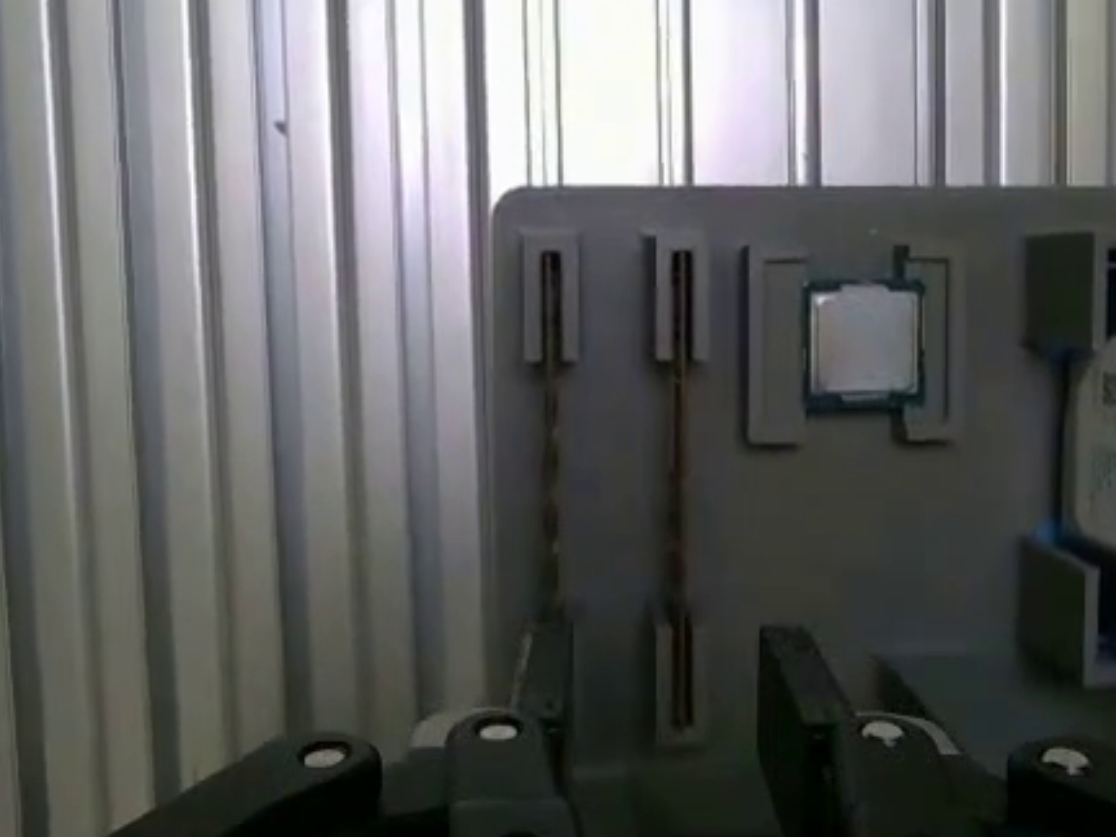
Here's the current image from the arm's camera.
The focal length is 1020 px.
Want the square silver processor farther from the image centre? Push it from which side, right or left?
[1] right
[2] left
[2]
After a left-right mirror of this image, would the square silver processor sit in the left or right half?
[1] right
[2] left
[2]
